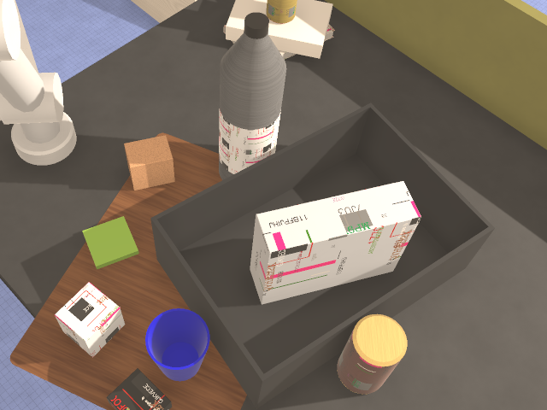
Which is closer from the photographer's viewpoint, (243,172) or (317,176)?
(243,172)

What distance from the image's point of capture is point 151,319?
898 mm

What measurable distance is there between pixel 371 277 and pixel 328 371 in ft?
0.523

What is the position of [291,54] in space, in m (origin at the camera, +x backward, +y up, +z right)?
(-1.191, 0.278, 0.034)

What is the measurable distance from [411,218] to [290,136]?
327mm

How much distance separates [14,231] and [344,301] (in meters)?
0.501

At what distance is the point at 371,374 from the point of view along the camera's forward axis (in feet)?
2.608

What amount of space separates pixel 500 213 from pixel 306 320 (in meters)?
0.369

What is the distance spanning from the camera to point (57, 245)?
94.7 centimetres

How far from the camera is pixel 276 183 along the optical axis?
0.982 m

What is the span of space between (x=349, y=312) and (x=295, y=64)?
1.602ft

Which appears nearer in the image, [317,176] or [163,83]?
[317,176]

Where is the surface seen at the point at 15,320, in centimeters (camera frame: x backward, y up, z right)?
(-173.8, -31.8, -70.7)

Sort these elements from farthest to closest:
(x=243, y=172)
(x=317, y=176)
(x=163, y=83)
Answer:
(x=163, y=83)
(x=317, y=176)
(x=243, y=172)

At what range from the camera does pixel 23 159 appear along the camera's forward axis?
1016mm

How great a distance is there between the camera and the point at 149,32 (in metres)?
1.199

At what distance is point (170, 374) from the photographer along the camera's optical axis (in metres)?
0.815

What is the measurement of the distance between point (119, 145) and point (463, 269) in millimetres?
577

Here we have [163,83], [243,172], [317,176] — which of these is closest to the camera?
[243,172]

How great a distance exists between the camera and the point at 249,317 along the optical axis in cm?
90.8

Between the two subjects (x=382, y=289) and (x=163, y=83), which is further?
(x=163, y=83)

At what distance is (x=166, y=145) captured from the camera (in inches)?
38.67

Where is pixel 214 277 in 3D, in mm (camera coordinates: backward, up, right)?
(-937, -105, -87)
